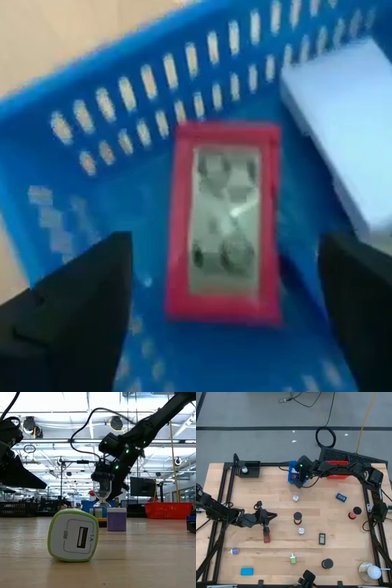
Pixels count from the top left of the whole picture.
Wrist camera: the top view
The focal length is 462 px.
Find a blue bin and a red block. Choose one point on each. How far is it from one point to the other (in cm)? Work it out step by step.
Blue bin: at (78, 140), depth ≈ 13.5 cm
Red block: at (223, 220), depth ≈ 13.6 cm
Difference across the image ≈ 4.8 cm
Depth difference = 13.6 - 13.5 = 0.1 cm
Straight-line distance = sqrt(difference across the image^2 + depth difference^2) = sqrt(4.8^2 + 0.1^2) = 4.8 cm
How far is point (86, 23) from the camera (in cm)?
18.6
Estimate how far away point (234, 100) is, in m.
0.16
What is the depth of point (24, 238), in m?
0.10
